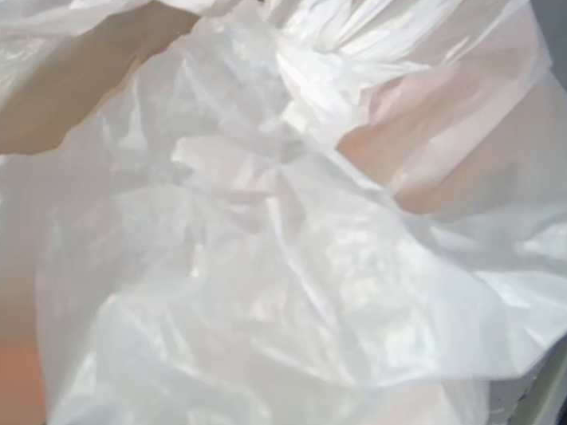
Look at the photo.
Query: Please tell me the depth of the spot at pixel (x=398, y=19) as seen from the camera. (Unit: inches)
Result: 5.2 in.
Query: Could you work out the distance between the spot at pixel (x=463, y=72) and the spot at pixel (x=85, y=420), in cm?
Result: Approximately 11.3 cm.
